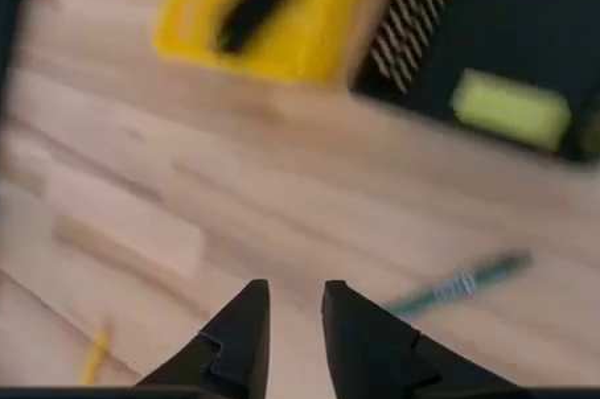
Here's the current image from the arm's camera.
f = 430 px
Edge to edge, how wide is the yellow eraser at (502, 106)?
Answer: Probably around 2.8 centimeters.
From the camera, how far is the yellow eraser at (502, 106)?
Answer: Approximately 21.8 centimeters.
